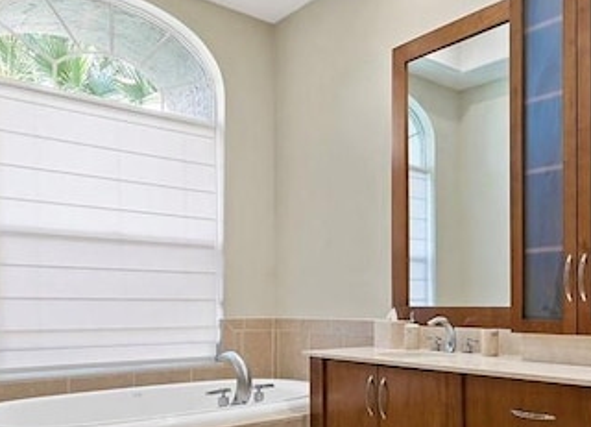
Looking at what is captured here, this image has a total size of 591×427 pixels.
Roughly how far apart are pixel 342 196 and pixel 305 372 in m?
1.11

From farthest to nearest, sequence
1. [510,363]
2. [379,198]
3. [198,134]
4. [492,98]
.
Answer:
1. [198,134]
2. [379,198]
3. [492,98]
4. [510,363]

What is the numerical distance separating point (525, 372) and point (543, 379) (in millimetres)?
82

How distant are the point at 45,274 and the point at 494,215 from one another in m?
2.30

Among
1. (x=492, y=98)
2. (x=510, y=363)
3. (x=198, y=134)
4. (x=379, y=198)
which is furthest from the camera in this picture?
(x=198, y=134)

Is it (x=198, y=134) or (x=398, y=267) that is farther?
(x=198, y=134)

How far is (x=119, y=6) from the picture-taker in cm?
388

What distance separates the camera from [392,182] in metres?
3.31

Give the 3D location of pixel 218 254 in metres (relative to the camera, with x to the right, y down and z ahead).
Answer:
(-0.48, 0.26, 4.01)

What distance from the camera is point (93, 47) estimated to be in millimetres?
3766

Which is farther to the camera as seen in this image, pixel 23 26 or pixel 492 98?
pixel 23 26

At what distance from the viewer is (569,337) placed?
2216 millimetres

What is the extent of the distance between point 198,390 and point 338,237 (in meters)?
1.20

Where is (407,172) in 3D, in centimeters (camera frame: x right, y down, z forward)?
(58, -20, 326)

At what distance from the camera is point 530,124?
8.14ft

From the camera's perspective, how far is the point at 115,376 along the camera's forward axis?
3464 mm

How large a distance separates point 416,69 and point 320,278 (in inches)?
51.4

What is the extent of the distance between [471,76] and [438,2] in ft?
1.53

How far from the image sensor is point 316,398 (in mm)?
2792

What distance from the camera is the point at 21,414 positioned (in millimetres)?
3004

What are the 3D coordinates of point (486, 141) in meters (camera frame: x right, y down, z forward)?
(0.87, -0.32, 2.85)

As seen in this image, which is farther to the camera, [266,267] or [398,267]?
[266,267]

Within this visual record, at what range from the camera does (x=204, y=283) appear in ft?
12.9
